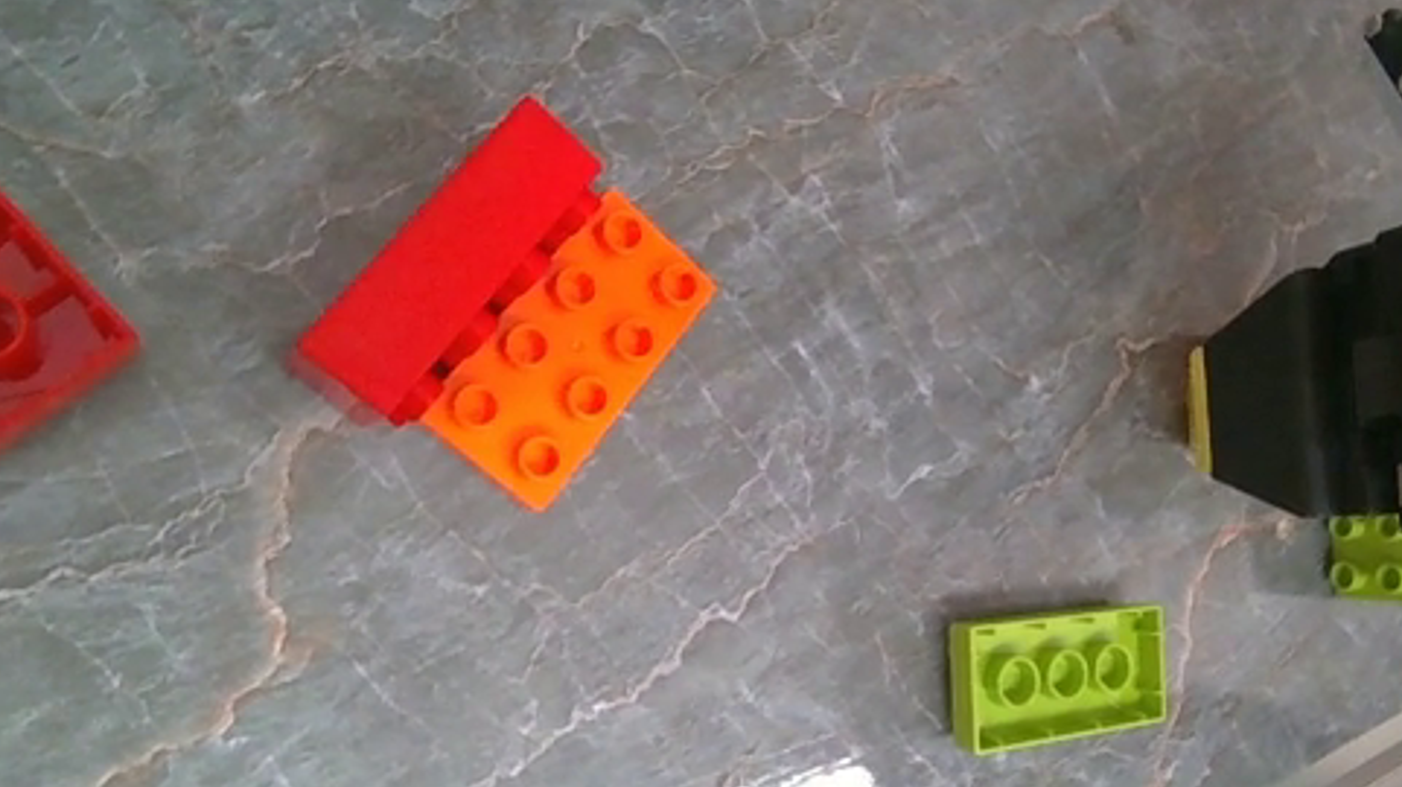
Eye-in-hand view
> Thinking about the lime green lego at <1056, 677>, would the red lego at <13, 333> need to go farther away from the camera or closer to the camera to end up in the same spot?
Farther.
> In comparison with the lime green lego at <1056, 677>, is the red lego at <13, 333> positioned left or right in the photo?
Left.
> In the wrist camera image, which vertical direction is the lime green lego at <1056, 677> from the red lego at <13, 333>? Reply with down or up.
Down.
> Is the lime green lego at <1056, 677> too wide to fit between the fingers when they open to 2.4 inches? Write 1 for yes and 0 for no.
0
